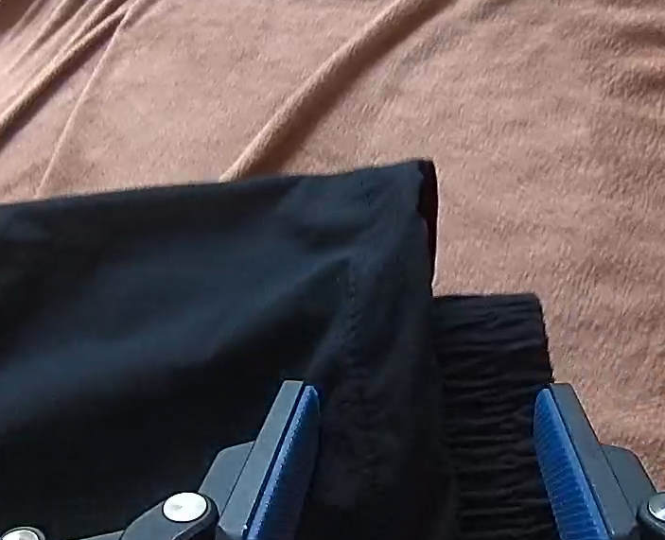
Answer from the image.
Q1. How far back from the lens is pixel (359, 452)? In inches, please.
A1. Roughly 5.2 in.

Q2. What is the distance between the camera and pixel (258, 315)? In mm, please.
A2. Its depth is about 160 mm.

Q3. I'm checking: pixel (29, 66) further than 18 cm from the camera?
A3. Yep

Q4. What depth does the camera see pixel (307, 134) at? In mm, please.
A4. I'd say 229 mm.

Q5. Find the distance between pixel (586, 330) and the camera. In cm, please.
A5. Estimated at 17.4 cm.

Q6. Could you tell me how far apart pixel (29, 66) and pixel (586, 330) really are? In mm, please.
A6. My estimate is 317 mm.

